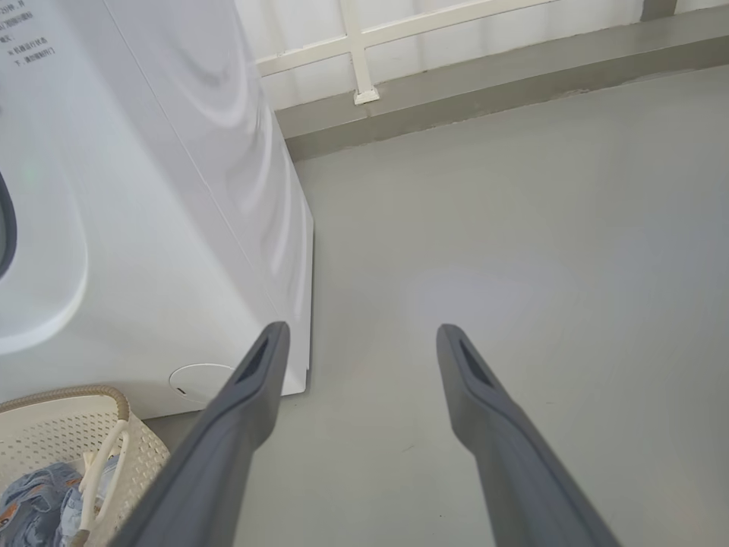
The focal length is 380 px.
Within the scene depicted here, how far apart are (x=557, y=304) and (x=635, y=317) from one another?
9.1cm

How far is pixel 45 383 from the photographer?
0.43m

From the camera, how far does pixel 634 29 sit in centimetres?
96.8

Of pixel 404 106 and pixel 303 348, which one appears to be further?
pixel 404 106

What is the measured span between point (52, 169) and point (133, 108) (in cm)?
8.5

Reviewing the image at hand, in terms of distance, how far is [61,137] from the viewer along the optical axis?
236mm

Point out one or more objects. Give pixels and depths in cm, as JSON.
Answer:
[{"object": "low kerb", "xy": [511, 84], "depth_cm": 89.4}, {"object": "white railing", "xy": [359, 45], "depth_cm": 87.5}]

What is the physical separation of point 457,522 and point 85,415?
1.511 feet

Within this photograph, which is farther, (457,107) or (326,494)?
(457,107)

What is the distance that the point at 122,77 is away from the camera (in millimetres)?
234

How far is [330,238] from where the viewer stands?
2.398 ft

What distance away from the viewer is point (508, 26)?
977mm

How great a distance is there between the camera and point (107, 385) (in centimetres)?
42.5

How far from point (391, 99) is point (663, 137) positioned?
1.938ft

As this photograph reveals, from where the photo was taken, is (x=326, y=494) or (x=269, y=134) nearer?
(x=326, y=494)

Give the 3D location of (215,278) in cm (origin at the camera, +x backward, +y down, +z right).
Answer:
(-33.6, 0.5, -13.7)

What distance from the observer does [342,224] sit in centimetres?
75.7

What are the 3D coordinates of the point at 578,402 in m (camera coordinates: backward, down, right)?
(-0.426, 0.145, 0.241)
